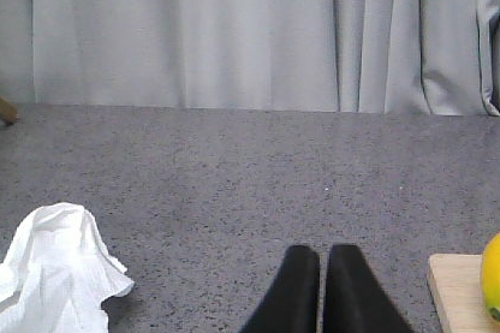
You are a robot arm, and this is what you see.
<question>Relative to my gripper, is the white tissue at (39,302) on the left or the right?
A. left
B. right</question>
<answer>A. left</answer>
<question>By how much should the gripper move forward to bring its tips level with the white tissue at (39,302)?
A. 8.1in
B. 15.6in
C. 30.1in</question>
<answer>A. 8.1in</answer>
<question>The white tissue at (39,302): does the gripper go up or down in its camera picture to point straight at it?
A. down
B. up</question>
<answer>A. down</answer>
